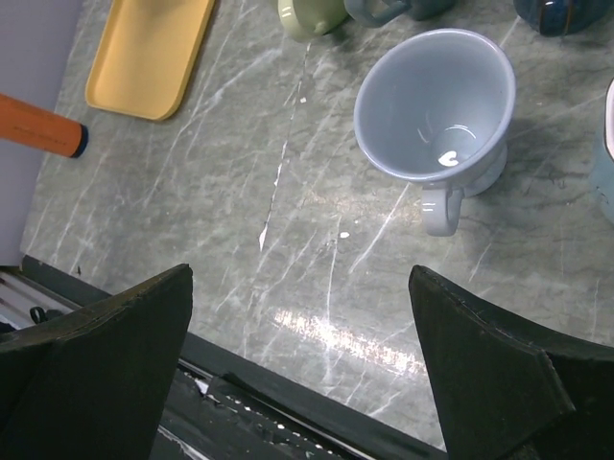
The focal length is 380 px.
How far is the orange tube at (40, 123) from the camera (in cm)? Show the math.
Actual size: about 5.5 cm
Opposite edges: (32, 147), (46, 110)
Size in the image = sqrt((46 - 32)^2 + (147 - 110)^2) = 40 px
Distance = focal length * actual size / size in the image = 380 * 5.5 / 40 = 52.2 cm
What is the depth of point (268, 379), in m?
0.343
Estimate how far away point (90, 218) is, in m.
0.528
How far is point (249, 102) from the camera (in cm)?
40.3
